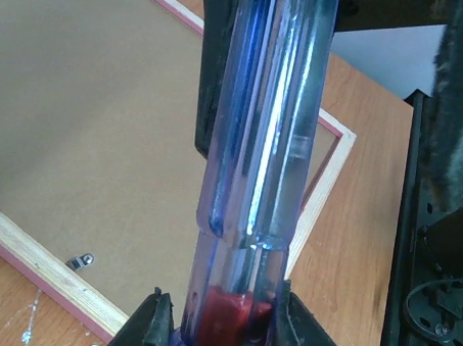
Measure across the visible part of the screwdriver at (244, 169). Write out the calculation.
True span ~ 2.0 cm
Edges: (207, 163), (305, 179)
Span in the image = sqrt((305 - 207)**2 + (179 - 163)**2) = 99 px
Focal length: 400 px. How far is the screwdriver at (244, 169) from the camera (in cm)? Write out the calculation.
Depth = focal length * true span / span in the image = 400 * 2.0 / 99 = 8.1 cm
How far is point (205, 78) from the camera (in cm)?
9.6
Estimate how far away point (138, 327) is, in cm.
7.0
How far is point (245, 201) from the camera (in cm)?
7.7
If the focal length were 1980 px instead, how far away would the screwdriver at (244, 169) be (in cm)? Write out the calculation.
Depth = focal length * true span / span in the image = 1980 * 2.0 / 99 = 40.0 cm
